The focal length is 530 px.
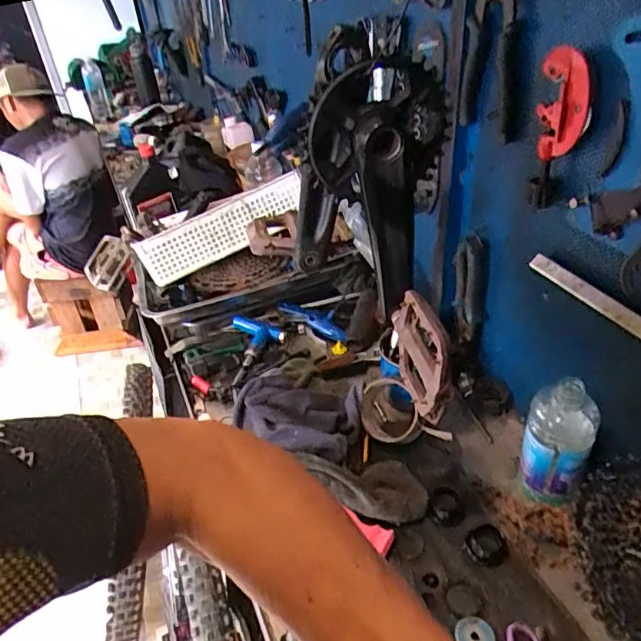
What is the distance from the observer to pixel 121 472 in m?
0.276

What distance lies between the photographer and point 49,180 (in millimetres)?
1881

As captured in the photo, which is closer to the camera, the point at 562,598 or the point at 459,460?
the point at 562,598

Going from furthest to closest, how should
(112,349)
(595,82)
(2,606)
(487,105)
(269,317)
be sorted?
(112,349), (269,317), (487,105), (595,82), (2,606)

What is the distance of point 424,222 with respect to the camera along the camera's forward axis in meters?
0.823

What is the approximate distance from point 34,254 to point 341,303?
1581mm

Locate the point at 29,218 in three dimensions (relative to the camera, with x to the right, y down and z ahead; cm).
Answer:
(-113.5, -39.7, 207.9)

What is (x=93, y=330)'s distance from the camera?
7.779 feet

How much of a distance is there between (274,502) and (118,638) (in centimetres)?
96.6

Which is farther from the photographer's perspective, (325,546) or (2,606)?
(325,546)

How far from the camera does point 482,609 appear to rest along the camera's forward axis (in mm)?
551

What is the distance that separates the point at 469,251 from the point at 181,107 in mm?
1991

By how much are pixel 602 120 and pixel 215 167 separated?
1.146m

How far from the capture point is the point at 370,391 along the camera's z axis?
72.9 centimetres

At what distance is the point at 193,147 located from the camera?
1570mm

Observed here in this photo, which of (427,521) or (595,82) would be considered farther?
(427,521)

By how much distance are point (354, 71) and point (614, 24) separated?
0.769ft

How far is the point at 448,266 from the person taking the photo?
0.778 metres

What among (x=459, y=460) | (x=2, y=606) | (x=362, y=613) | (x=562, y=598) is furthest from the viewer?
(x=459, y=460)

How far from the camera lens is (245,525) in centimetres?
30.1

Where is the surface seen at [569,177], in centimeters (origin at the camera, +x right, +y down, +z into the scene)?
(25.1, -14.4, 53.8)

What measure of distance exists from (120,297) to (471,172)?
181.3 cm

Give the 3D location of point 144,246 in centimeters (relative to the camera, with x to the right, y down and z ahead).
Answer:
(-29.2, -12.3, 88.4)
